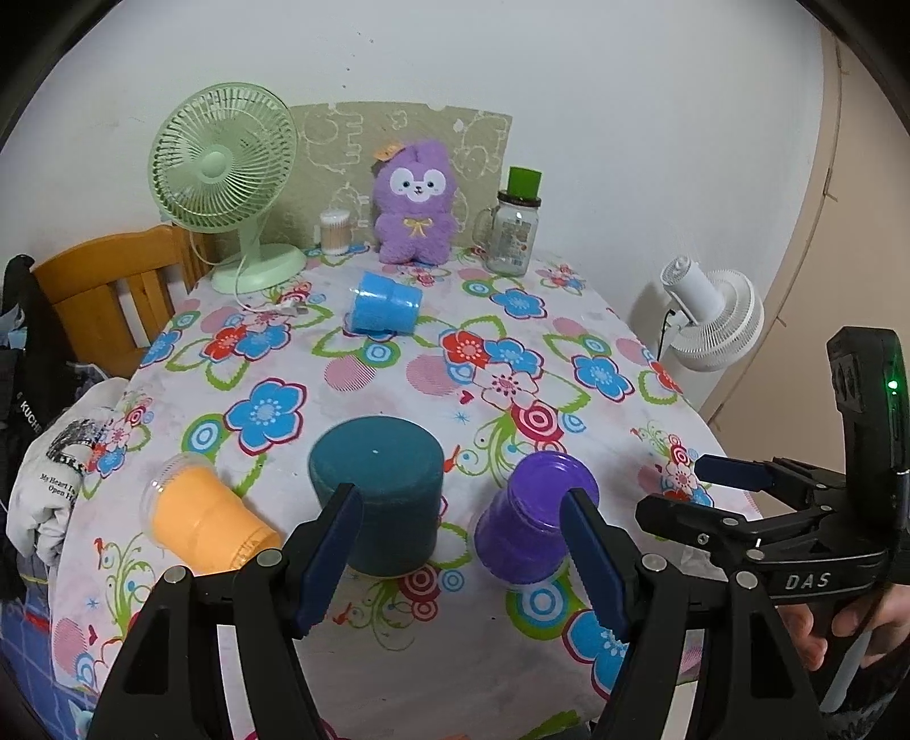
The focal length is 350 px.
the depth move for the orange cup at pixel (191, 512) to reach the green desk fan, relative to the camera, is farther
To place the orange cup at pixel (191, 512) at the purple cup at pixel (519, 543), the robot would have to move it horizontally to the right in the image.
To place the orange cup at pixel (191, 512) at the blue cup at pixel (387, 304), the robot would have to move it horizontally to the right in the image.
